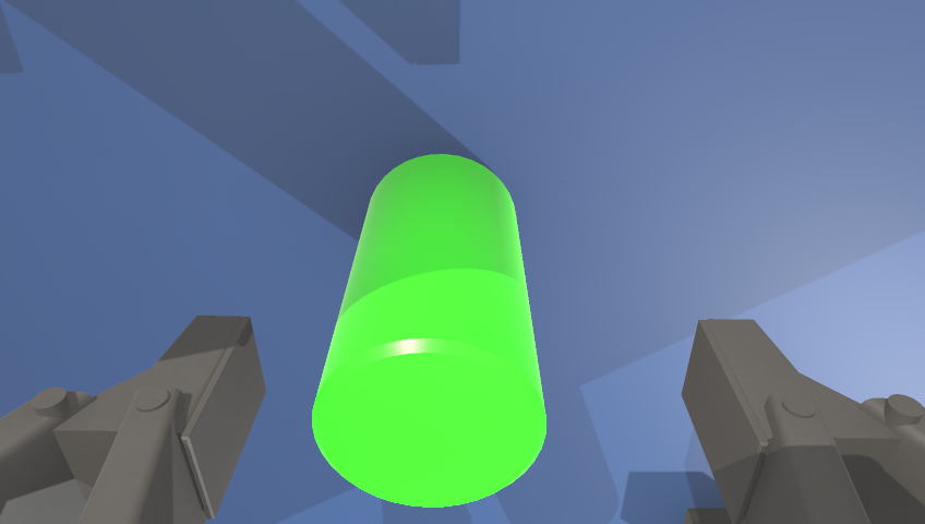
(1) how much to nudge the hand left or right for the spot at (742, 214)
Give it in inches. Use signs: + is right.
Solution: +2.6
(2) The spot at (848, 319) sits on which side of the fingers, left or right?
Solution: right
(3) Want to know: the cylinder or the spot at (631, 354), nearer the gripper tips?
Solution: cylinder
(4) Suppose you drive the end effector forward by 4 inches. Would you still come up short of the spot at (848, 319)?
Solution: no
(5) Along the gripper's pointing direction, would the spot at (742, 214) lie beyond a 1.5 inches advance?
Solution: yes
